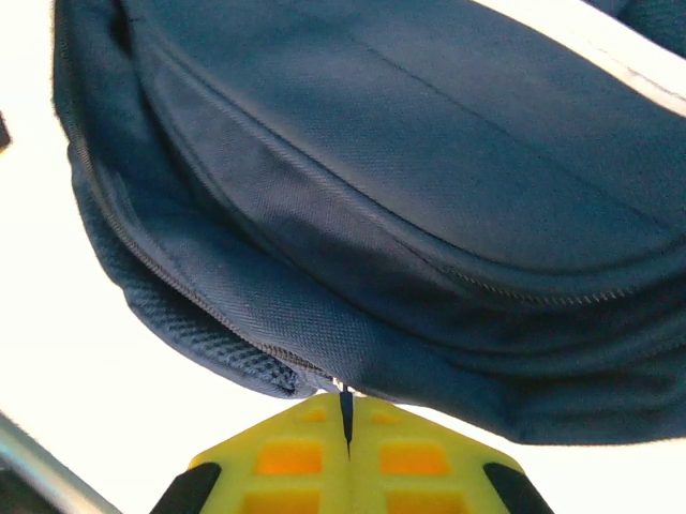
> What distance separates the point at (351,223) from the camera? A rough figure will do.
0.14 meters
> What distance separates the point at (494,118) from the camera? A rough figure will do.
0.11 meters
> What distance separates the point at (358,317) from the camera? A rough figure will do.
0.13 meters
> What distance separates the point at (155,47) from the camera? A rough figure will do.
0.15 meters
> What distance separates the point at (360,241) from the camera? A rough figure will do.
0.14 meters
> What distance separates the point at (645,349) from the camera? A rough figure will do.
0.11 meters
